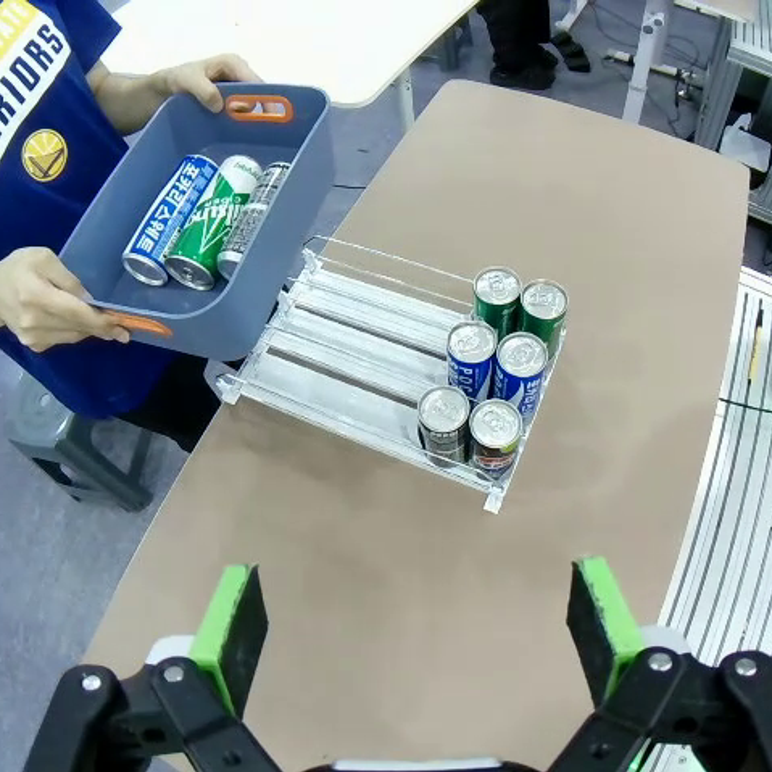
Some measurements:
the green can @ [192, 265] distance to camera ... 52.3 cm.
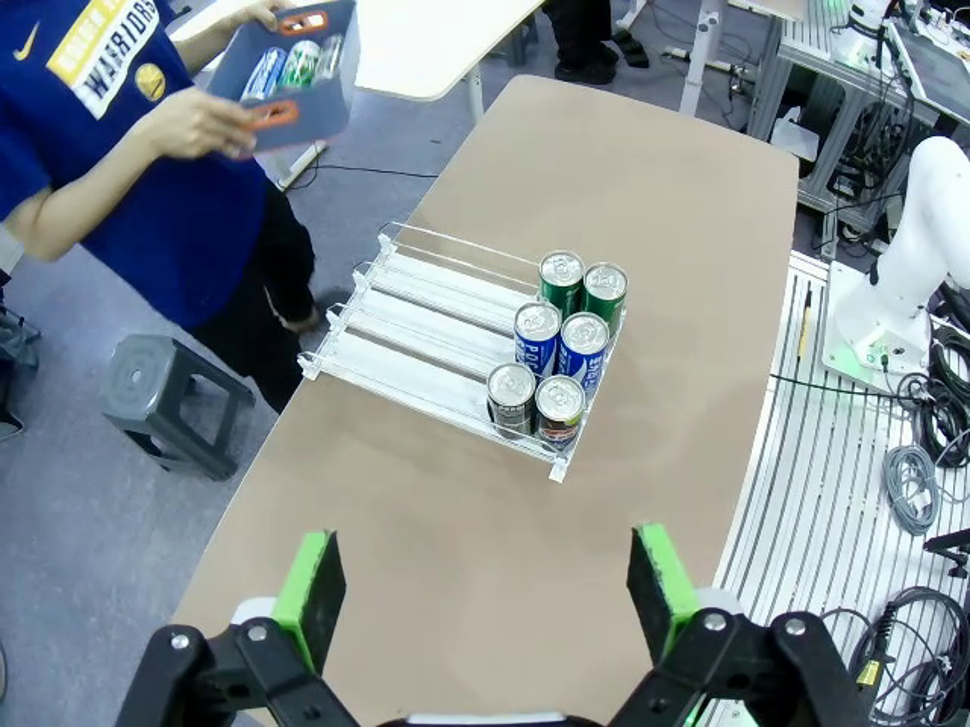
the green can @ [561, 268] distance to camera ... 61.3 cm.
